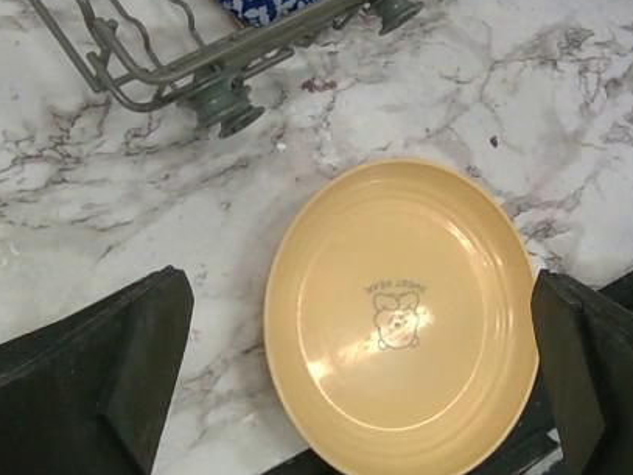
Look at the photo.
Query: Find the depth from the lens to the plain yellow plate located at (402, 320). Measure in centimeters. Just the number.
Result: 39.5
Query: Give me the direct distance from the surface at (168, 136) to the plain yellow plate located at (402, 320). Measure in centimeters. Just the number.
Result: 18.2
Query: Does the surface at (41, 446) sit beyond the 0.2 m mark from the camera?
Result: No.
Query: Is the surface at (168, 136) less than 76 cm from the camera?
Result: Yes.
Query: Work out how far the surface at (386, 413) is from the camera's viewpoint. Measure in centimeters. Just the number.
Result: 38.1
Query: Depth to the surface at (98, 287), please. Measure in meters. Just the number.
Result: 0.332
